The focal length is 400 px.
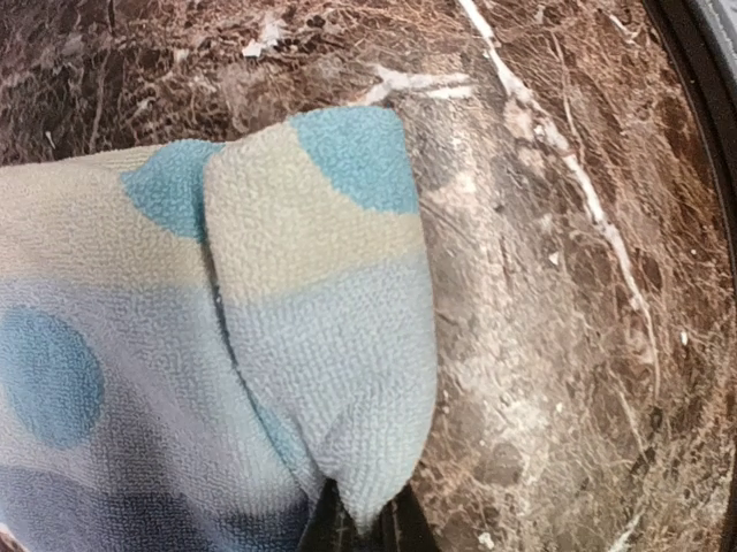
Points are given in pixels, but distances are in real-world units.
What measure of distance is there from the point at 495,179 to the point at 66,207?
0.396ft

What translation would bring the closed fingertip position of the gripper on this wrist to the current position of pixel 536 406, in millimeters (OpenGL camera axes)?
(52, 14, -17)

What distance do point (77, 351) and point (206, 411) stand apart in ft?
0.125

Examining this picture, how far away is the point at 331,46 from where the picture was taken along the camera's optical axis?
0.360 ft

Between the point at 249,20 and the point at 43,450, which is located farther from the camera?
the point at 249,20

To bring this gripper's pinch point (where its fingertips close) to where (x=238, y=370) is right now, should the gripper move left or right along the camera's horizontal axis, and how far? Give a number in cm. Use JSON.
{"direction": "left", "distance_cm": 2.9}

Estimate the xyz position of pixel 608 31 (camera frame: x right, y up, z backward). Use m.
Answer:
(0.103, 0.101, -0.118)

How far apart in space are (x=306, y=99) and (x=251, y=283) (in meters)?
0.064

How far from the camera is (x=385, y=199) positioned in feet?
0.254

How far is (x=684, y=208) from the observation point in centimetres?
11.7

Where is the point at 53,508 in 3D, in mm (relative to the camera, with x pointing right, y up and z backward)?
(-92, -70, -80)

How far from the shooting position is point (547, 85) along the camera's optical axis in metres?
0.114

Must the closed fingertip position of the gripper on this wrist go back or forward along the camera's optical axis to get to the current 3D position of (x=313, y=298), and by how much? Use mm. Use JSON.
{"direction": "back", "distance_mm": 18}

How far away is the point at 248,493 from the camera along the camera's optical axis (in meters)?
0.084

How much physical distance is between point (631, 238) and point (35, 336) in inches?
7.34

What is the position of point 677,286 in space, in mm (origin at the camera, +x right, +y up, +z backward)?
(120, -4, -115)

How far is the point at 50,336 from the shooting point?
81mm

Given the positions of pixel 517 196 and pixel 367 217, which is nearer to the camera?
pixel 367 217

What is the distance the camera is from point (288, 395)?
0.076 m

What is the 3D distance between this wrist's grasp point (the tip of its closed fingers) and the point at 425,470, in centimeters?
2.3

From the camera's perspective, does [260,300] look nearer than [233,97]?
Yes

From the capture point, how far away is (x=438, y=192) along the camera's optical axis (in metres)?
0.110

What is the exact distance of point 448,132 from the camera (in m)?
0.111

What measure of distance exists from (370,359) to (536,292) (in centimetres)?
6.3

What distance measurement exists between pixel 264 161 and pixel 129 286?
0.044 metres
